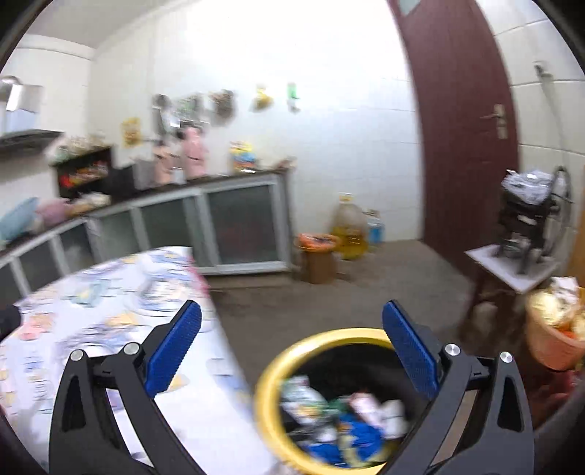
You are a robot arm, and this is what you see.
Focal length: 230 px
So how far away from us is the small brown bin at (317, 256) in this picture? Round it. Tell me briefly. 1.4 m or so.
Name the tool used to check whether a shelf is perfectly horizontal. A spirit level
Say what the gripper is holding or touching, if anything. The gripper isn't holding or touching anything.
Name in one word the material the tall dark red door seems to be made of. Wood
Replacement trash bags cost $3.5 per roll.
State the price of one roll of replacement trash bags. One roll of replacement trash bags costs $3.5.
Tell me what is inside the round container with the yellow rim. Crumpled wrappers and other trash are in the round container with the yellow rim.
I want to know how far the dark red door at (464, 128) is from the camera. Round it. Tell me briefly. Maybe 1.0 m.
